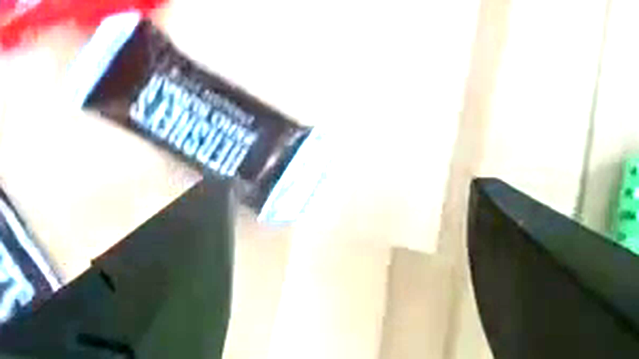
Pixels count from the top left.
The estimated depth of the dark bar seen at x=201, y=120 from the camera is 7.7 in.
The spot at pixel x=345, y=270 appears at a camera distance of 8.3 in.
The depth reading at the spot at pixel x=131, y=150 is 7.9 in.
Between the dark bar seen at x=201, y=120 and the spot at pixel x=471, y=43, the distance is 3.5 in.
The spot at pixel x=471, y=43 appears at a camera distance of 8.6 in.
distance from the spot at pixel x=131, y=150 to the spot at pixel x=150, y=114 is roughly 0.6 in
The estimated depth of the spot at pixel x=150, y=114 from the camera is 7.6 in.
